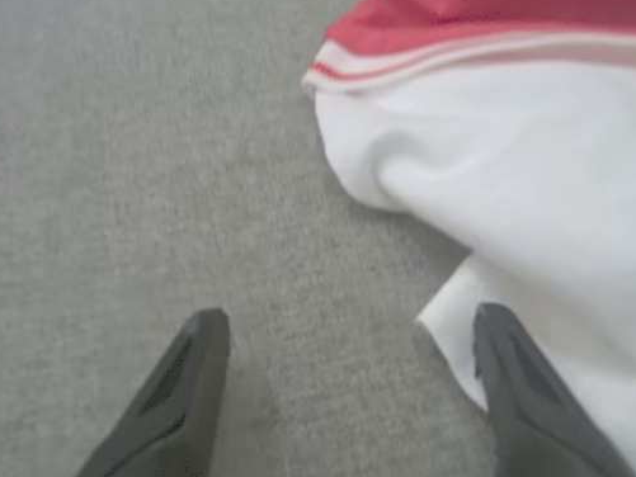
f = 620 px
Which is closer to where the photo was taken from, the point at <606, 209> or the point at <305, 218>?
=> the point at <606, 209>
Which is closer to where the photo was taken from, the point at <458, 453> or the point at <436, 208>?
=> the point at <458, 453>
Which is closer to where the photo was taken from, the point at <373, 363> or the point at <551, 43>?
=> the point at <373, 363>
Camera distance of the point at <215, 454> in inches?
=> 3.9 inches
